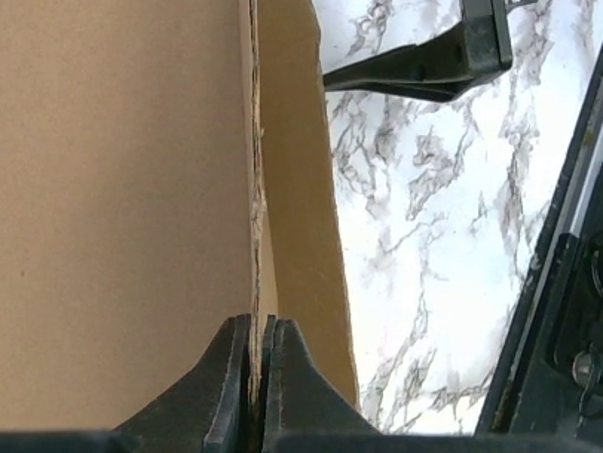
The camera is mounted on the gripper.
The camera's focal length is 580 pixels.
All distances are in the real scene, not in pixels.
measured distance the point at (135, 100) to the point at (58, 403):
8.7 cm.
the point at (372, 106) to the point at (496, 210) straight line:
12.9 cm.
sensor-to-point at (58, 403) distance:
15.7 cm.
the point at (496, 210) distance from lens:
45.2 cm.
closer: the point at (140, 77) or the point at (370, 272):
The point at (140, 77).
